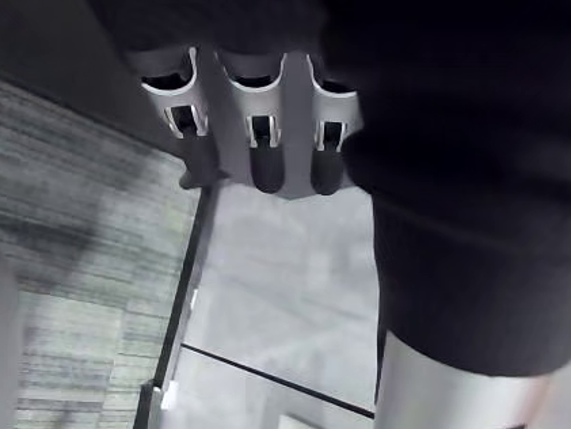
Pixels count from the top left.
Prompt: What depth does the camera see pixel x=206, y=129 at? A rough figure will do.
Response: Looking through the camera, pixel x=206, y=129 is about 14 cm away.

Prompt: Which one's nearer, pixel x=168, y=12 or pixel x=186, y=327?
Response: When pixel x=168, y=12 and pixel x=186, y=327 are compared by distance to the camera, the closer is pixel x=168, y=12.

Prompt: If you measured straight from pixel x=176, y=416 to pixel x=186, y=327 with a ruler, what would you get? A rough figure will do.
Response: Taking depth into account, pixel x=176, y=416 and pixel x=186, y=327 are 14 cm apart.

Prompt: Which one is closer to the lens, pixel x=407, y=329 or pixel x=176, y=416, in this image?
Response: Of pixel x=407, y=329 and pixel x=176, y=416, the one in front from the camera's view is pixel x=407, y=329.

